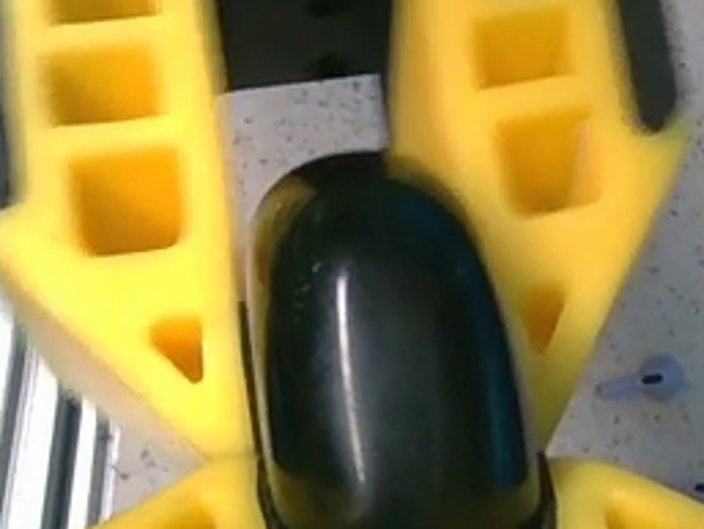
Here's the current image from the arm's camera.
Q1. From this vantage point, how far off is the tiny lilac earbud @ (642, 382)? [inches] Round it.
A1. That's 16 in.

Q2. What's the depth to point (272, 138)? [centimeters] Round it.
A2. It's about 45 cm away.

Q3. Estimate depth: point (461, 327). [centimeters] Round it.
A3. Roughly 8 cm from the viewpoint.

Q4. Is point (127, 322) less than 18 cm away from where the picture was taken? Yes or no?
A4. Yes.

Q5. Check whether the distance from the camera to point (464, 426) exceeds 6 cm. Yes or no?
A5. Yes.

